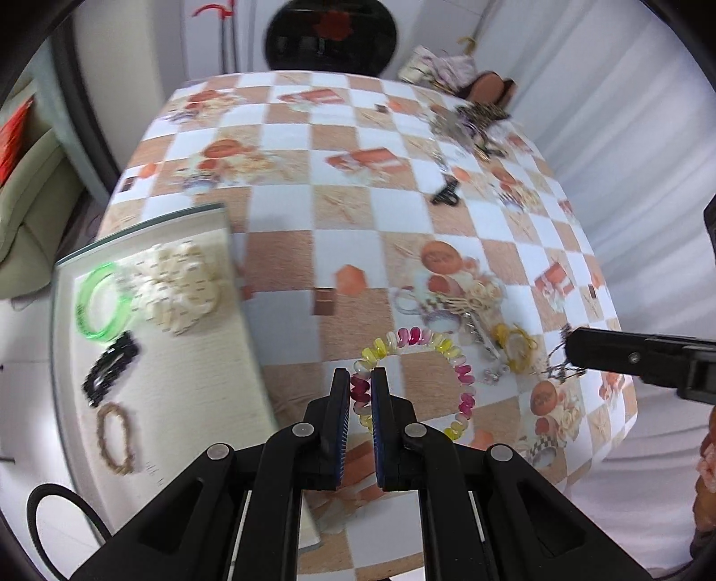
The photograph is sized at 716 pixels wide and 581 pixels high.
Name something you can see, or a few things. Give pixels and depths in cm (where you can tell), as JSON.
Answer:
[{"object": "pale tray", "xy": [188, 380], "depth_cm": 18.4}, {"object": "green bangle", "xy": [100, 308]}, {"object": "black hair clip", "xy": [112, 366]}, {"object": "pink-and-yellow spiral bracelet", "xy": [447, 348]}, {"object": "brown beaded bracelet", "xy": [116, 438]}, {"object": "cream scrunchie", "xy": [179, 286], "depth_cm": 17.8}]

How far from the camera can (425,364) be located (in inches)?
9.42

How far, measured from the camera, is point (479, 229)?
12.50 inches

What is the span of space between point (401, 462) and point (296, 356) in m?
0.161

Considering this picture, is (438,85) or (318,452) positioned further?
(438,85)

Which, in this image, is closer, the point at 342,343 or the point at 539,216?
the point at 342,343

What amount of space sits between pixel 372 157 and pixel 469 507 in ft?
1.187

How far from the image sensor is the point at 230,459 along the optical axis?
64 millimetres

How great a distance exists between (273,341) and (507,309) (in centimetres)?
25.0

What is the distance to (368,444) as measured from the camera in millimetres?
205

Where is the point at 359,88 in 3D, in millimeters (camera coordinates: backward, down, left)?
(-379, -387, 3)

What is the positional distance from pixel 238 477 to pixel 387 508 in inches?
7.14

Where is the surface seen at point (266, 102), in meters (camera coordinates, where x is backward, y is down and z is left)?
(-0.323, -0.315, 0.147)

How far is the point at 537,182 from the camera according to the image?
1.363ft

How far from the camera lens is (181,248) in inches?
7.68

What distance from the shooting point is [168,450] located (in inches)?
6.20

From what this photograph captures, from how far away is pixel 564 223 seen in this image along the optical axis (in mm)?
392

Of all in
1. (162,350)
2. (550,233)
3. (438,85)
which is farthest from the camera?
(438,85)
